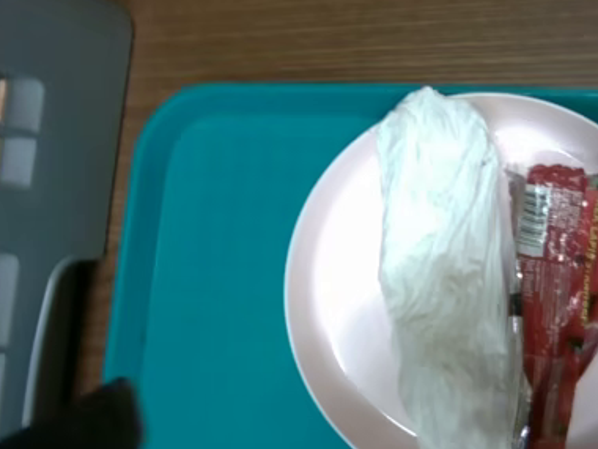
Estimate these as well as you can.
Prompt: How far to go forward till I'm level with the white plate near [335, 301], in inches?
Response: Roughly 5.7 inches.

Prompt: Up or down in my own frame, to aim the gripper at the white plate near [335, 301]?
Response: Down.

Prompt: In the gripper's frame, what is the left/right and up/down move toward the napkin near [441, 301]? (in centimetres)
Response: Right 2.9 centimetres, then down 6.0 centimetres.

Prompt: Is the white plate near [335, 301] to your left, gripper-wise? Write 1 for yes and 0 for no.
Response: 1

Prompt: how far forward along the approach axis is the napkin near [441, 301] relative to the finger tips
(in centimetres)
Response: Roughly 12.7 centimetres.

